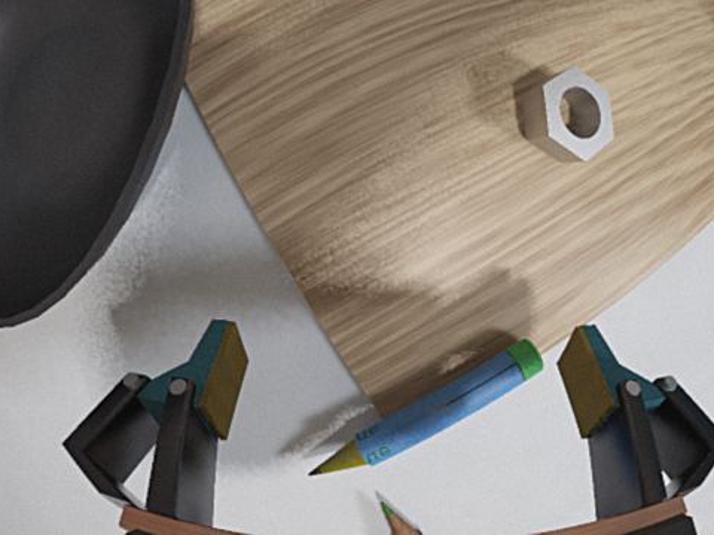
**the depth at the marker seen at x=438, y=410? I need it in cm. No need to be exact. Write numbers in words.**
Fourteen centimetres.

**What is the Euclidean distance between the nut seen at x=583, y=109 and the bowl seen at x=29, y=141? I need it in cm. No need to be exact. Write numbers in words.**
Twenty-three centimetres.

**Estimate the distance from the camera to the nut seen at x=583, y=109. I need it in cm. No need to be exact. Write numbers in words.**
Twelve centimetres.

